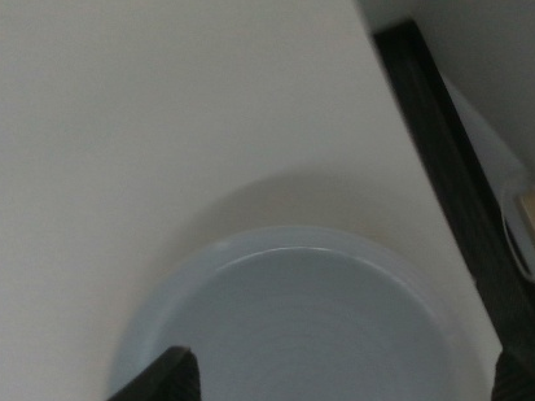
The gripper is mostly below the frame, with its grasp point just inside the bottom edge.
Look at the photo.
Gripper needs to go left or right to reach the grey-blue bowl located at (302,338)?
left
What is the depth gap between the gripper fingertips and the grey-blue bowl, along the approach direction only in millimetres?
156
